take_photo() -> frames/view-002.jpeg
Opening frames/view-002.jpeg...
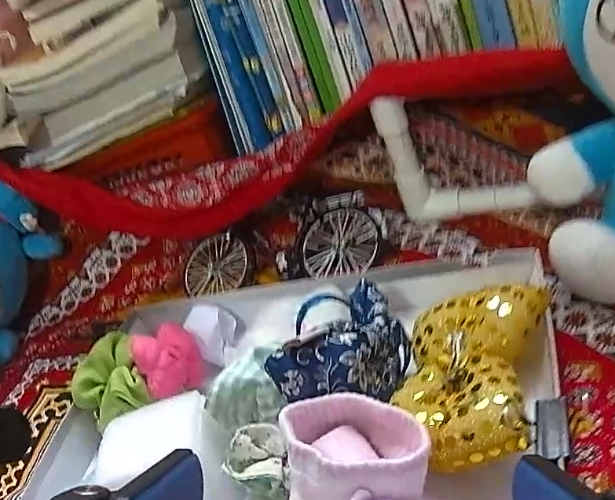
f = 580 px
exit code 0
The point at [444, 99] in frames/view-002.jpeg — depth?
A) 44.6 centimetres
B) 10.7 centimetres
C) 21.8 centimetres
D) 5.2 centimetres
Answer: A
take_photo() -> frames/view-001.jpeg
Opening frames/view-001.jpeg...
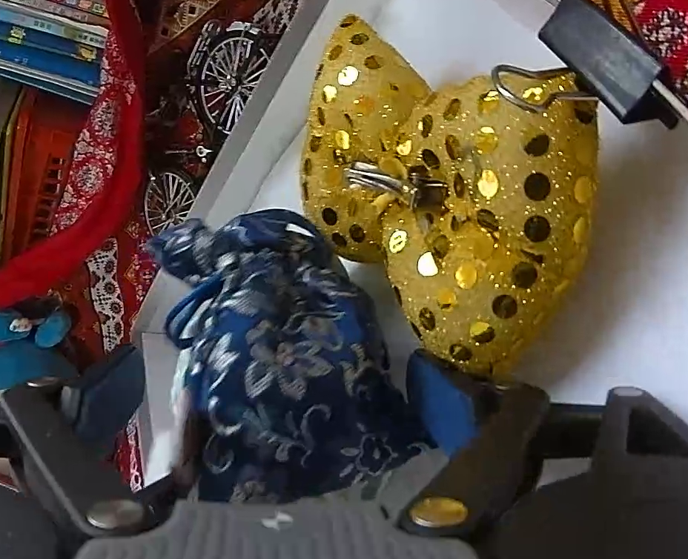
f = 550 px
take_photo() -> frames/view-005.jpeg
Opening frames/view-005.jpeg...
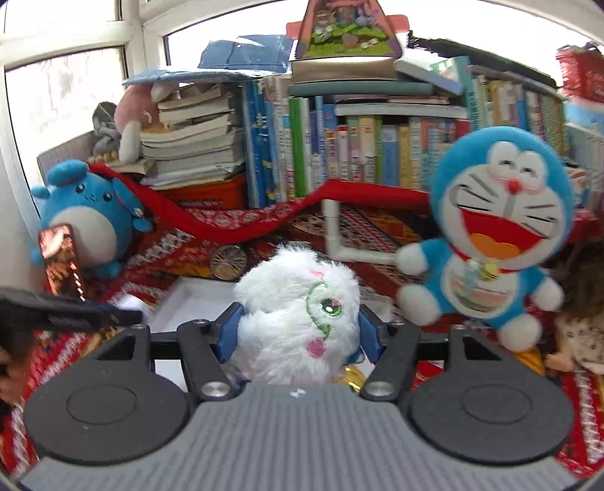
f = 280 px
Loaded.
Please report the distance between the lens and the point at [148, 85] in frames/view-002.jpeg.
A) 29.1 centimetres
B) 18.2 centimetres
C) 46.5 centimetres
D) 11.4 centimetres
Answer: C
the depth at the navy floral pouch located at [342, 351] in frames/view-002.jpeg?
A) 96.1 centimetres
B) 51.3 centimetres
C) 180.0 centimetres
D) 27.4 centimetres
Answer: D
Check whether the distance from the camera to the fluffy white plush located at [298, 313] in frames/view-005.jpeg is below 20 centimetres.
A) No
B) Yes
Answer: B
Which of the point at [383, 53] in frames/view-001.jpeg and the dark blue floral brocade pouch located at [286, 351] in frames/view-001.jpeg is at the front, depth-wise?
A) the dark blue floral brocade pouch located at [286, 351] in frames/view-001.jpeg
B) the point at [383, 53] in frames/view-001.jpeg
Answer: A
